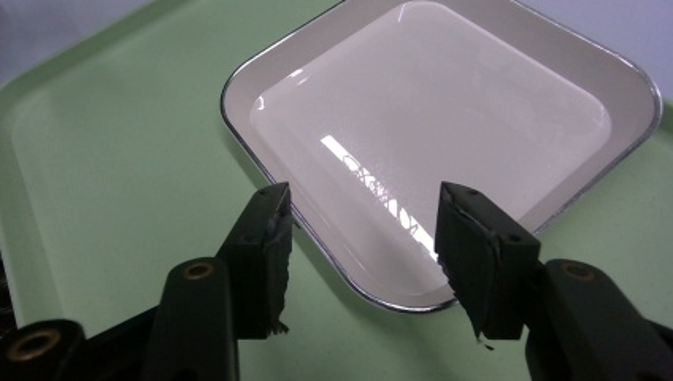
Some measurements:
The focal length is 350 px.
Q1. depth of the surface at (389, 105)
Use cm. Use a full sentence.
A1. The surface at (389, 105) sits 17.7 centimetres from the camera.

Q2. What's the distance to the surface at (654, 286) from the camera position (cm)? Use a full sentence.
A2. From the lens, the surface at (654, 286) is about 12.3 centimetres away.

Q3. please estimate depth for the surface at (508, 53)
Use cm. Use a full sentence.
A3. The estimated depth of the surface at (508, 53) from the camera is 17.8 centimetres.

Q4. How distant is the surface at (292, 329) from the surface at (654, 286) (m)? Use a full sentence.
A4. The straight-line distance between the surface at (654, 286) and the surface at (292, 329) is 0.134 metres.

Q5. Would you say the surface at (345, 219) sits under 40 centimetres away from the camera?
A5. Yes.

